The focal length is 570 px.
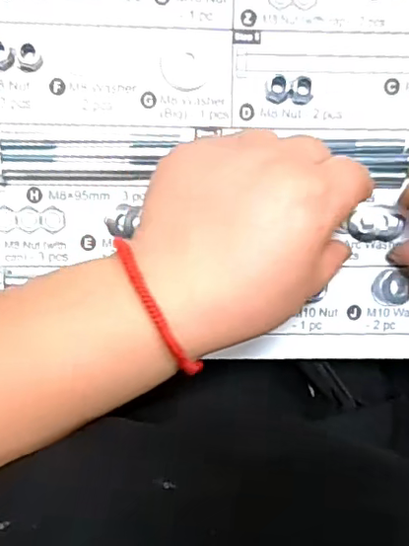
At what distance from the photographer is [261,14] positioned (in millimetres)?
325

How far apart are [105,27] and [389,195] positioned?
0.180m

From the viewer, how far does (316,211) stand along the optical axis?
23.4cm

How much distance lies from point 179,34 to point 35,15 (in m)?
0.075

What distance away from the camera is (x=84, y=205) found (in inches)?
12.59

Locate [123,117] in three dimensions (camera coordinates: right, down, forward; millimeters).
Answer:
(-44, -81, 319)

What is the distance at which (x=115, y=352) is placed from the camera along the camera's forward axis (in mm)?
227

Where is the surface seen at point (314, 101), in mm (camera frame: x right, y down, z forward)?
(60, -91, 328)

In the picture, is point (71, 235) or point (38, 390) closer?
point (38, 390)

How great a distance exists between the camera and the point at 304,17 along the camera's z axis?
327mm

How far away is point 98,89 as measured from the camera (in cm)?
31.7

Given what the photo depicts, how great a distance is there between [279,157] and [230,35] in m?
0.118

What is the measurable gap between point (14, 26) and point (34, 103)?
0.038 metres

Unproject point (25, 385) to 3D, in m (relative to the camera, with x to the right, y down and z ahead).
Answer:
(-0.073, 0.047, 0.224)

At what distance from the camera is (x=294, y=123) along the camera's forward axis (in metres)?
0.329

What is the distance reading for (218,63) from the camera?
1.061ft

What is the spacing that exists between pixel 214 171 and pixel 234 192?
14 millimetres

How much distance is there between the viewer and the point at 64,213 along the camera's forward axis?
0.318m

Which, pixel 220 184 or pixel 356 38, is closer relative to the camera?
pixel 220 184

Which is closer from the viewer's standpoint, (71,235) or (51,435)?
(51,435)

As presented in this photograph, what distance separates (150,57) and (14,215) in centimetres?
11.2
